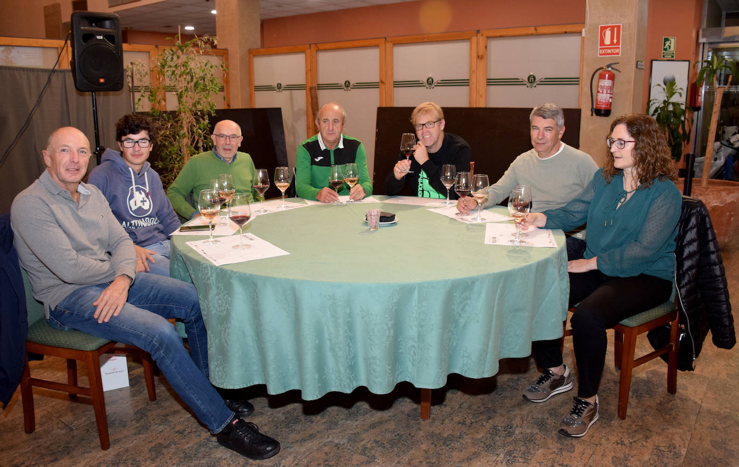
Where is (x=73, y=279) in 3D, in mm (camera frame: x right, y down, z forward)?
(-1194, 185, 2250)

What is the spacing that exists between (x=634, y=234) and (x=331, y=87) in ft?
17.7

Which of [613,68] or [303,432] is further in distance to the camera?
[613,68]

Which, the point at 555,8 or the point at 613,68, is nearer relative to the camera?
the point at 613,68

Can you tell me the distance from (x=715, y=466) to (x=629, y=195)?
1.15m

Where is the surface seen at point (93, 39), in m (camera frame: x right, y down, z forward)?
(-2.09, -1.47, 4.23)

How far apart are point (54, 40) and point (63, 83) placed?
0.82m

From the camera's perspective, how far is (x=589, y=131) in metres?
5.13

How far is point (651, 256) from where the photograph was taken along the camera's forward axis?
94.6 inches

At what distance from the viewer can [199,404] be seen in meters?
2.21

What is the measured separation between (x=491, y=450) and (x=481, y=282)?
0.83 m

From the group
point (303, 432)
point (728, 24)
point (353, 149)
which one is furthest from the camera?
point (728, 24)

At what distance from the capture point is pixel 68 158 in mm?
2336

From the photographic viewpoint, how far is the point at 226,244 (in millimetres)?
2301

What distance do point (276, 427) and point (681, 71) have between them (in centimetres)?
814

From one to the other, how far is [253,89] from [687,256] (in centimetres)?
655

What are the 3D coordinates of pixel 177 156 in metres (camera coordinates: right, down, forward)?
(-2.01, -0.81, 5.84)

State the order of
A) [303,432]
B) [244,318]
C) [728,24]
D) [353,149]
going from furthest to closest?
[728,24], [353,149], [303,432], [244,318]

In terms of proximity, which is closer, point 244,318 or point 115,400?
point 244,318

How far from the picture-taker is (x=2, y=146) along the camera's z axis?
4.68 m

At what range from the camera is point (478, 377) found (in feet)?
6.63

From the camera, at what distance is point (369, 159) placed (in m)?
7.20

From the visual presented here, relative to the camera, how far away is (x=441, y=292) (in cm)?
186
